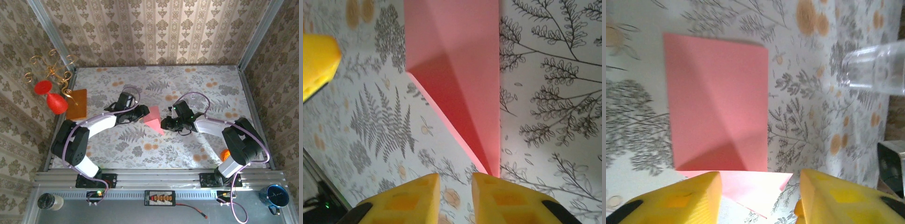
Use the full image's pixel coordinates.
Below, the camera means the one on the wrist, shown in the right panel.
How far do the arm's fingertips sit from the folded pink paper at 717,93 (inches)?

3.5 inches

